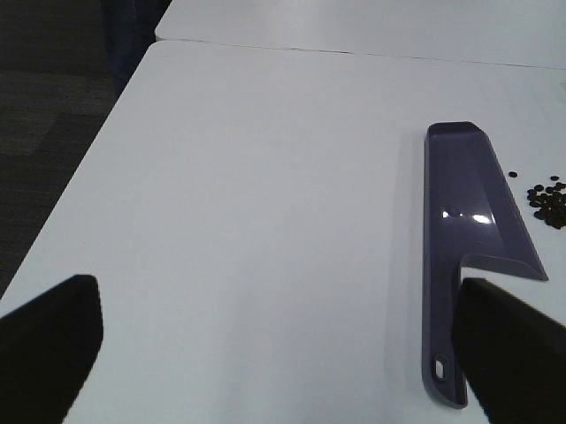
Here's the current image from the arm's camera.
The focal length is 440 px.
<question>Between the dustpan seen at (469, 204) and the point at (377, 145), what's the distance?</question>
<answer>126 millimeters</answer>
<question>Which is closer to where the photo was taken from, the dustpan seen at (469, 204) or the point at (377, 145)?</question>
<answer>the dustpan seen at (469, 204)</answer>
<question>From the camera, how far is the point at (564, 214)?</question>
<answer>447 millimeters</answer>
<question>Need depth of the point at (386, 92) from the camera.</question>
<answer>588 millimeters</answer>
